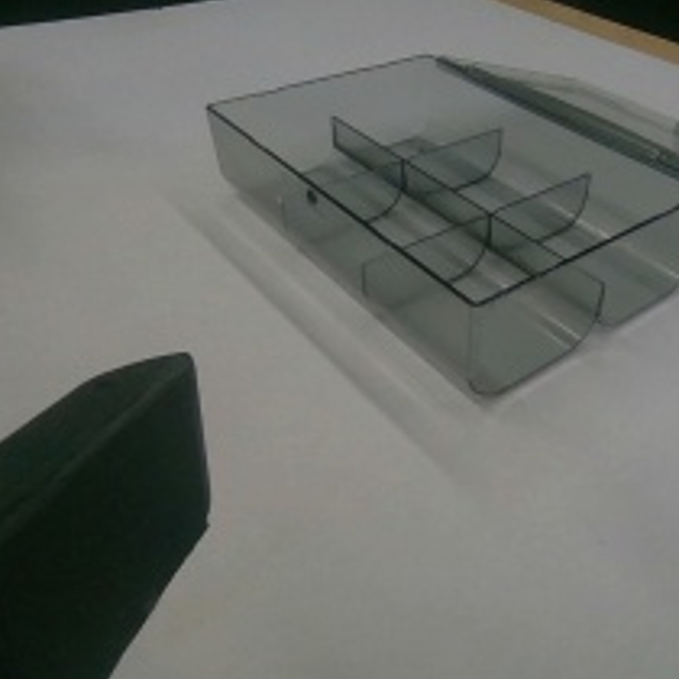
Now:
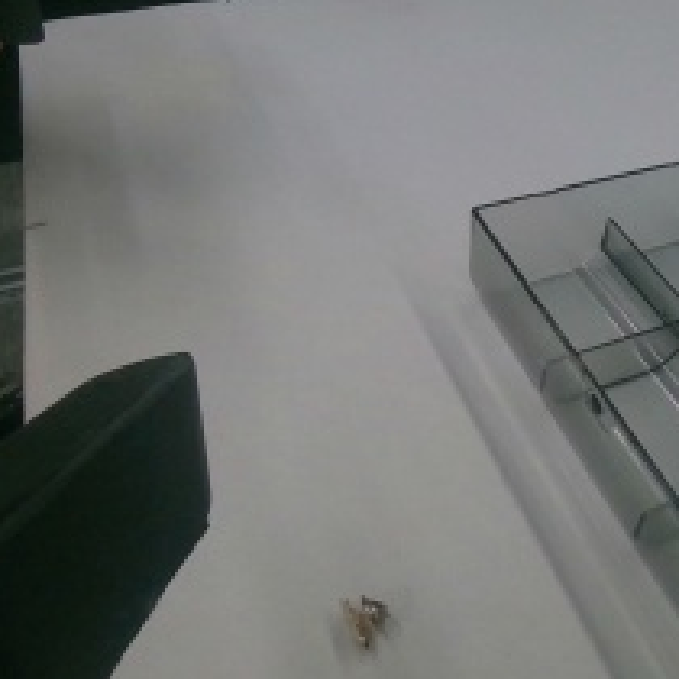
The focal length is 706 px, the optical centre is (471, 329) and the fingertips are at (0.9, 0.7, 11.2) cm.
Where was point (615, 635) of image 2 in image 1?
[364, 366]
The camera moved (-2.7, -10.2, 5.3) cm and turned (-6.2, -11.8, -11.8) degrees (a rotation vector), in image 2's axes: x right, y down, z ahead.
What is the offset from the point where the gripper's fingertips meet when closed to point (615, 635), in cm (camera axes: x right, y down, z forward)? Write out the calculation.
Same point in image 1: (364, 366)
Lens distortion: small
Corrected for the turn = (364, 366) rotated by (6.2, 11.8, 11.8) degrees = (512, 282)
Parallax in y = 282 − 635 = -353 px
Pixels from centre = 282 − 329 = -47 px
Depth = (focal length × move down − pixels from centre × move ahead) ÷ parallax = (706 × (-10.2) − (-47) × 5.3) ÷ (-353) = (-7201.2 − (-249.1)) ÷ (-353) = -6952.1 ÷ (-353) = 19.7 cm
Right of the camera = (x − centre x) × depth ÷ focal length = (615 − 471) × 19.7 ÷ 706 = 4.0 cm
Down from the camera = (y − centre y) × depth ÷ focal length = (635 − 329) × 19.7 ÷ 706 = 8.5 cm
From the fingertips = (right, down, depth) − fingertips = (4.0, 8.5, 19.7) − (0.9, 0.7, 11.2) = (3.1, 7.8, 8.5) cm
If I closed now, would that point be between the fingertips? no
